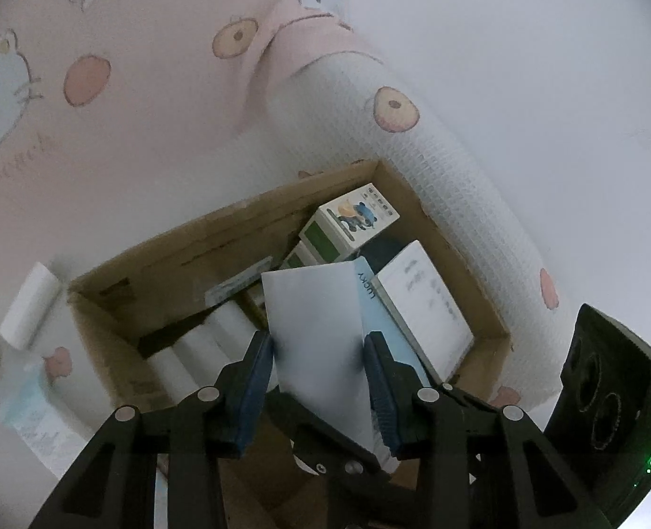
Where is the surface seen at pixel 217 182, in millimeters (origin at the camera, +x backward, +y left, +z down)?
(-381, 153, -117)

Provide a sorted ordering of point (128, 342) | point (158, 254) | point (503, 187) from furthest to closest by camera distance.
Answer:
point (503, 187) > point (128, 342) > point (158, 254)

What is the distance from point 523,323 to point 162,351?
0.360m

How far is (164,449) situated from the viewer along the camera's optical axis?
61mm

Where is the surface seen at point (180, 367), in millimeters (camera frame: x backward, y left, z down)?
(-233, 136, 97)

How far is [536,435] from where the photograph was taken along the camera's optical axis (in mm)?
54

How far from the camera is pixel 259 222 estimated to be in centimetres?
20.2

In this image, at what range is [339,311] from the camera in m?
0.118

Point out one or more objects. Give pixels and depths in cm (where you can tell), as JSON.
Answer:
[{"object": "small cartoon-printed carton", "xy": [357, 220], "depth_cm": 24.7}, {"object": "white printed booklet", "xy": [428, 315], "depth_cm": 25.2}, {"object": "pale blue packet", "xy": [30, 400]}, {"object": "open cardboard box", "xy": [149, 277], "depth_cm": 15.1}]

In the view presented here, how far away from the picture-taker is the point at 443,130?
267 millimetres

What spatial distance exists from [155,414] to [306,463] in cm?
5.6

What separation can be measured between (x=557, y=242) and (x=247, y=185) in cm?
43.3

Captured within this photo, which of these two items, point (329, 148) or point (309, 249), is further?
point (329, 148)

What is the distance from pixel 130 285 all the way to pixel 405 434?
0.522ft

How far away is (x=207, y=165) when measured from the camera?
38.3 cm

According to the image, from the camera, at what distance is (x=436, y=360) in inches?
9.57

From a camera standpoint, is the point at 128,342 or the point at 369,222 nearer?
the point at 128,342

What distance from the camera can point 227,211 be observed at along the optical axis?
0.554 ft
